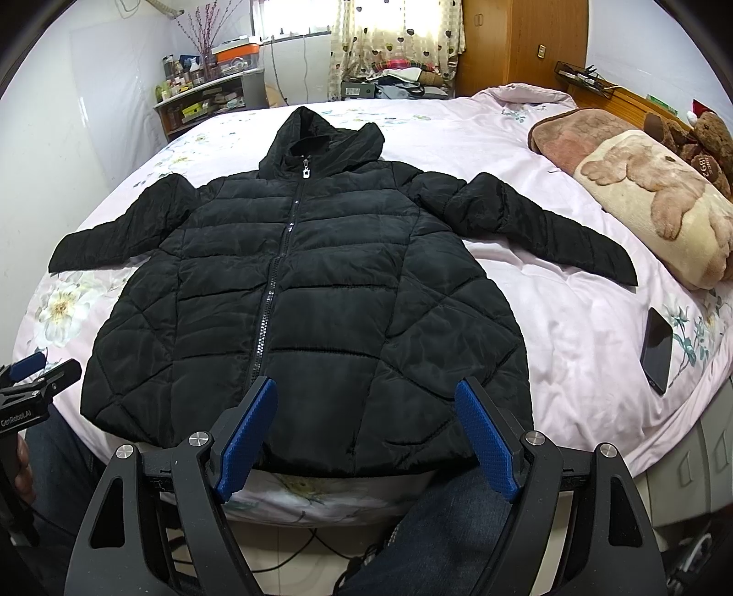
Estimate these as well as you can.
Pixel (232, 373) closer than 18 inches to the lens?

Yes

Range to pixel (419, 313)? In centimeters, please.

27.0 centimeters

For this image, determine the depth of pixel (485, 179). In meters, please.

0.409 meters

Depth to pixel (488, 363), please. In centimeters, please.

22.1 centimeters

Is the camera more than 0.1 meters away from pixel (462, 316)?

Yes

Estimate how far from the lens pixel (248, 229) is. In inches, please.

14.9 inches

